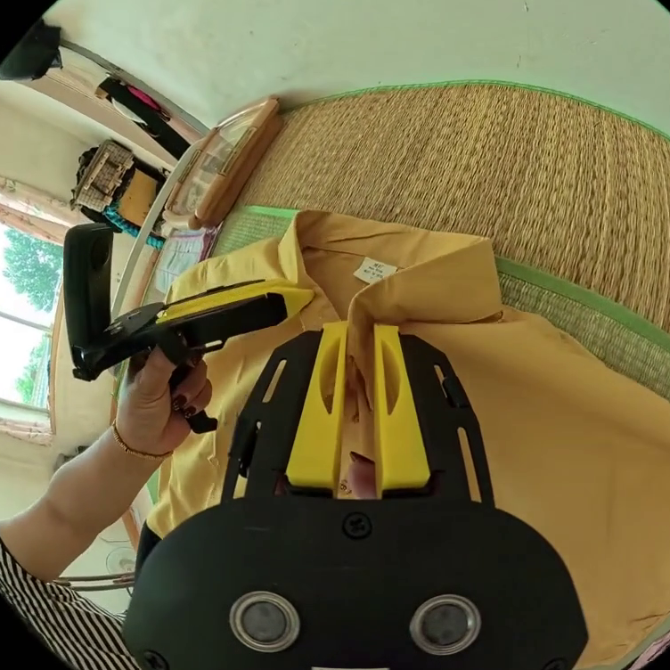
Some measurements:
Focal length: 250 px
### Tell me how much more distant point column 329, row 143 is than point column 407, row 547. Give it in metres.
0.289 m

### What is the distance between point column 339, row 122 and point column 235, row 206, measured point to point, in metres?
0.254 m

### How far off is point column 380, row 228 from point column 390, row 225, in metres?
0.010 m

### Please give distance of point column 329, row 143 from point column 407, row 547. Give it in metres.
0.450 m

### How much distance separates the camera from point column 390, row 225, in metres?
0.228 m

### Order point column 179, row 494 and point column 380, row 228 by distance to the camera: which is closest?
Point column 380, row 228

